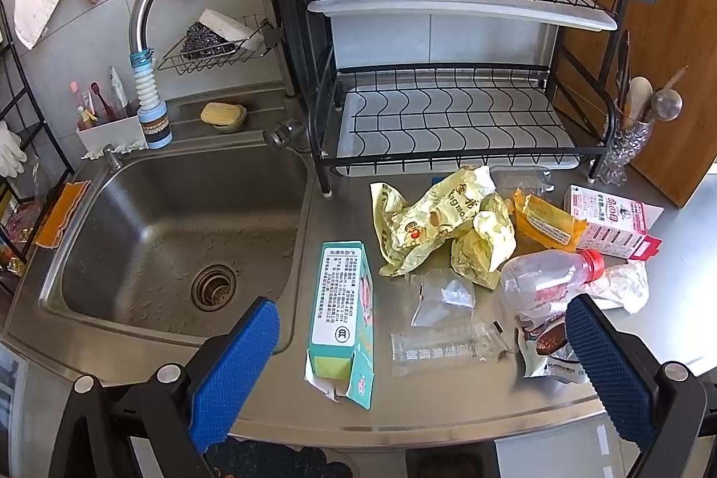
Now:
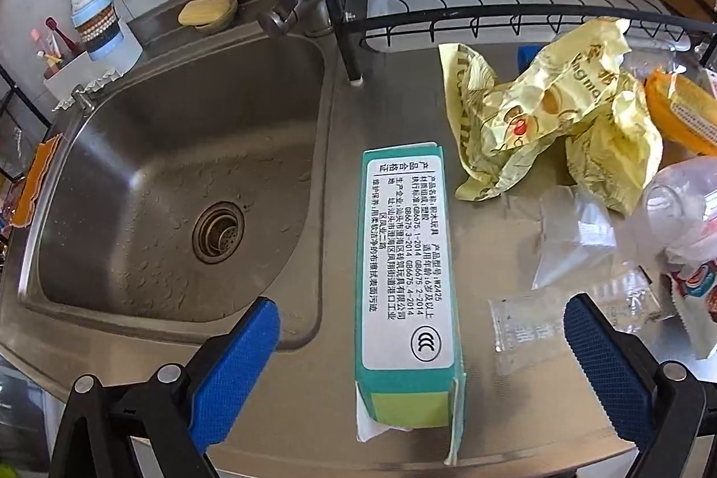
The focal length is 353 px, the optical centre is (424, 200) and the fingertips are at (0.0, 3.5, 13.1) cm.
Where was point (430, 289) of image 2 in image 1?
[347, 310]
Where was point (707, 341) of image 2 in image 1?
[533, 367]
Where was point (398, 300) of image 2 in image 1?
[331, 314]
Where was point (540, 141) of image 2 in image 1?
[433, 241]
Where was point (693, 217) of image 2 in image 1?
[525, 289]
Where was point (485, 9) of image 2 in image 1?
[409, 155]
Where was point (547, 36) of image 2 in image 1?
[453, 168]
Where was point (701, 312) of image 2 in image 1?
[533, 349]
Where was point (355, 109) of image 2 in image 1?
[326, 211]
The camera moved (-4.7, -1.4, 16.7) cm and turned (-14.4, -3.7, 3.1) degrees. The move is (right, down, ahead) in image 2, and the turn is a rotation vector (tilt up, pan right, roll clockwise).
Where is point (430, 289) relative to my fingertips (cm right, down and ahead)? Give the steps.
In image 1: (347, 310)
Lens distortion: too large to triangulate
Estimated depth ~ 14.3 cm
Right of the camera = (x - centre x) * depth / focal length = (430 - 424) * 14.3 / 353 = 0.2 cm
Down from the camera = (y - centre y) * depth / focal length = (289 - 200) * 14.3 / 353 = 3.6 cm
Offset = (right, down, depth) - fingertips = (0.2, 3.6, 14.3) - (0.0, 3.5, 13.1) = (0.2, 0.1, 1.2) cm
Between the fingers? maybe
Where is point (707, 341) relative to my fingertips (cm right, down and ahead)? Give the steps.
In image 1: (533, 367)
Lens distortion: too large to triangulate
Estimated depth ~ 15.4 cm
Right of the camera ~ 17.8 cm
Down from the camera ~ 8.9 cm
Offset = (right, down, depth) - fingertips = (17.8, 8.9, 15.4) - (0.0, 3.5, 13.1) = (17.8, 5.4, 2.3) cm
Between the fingers? no
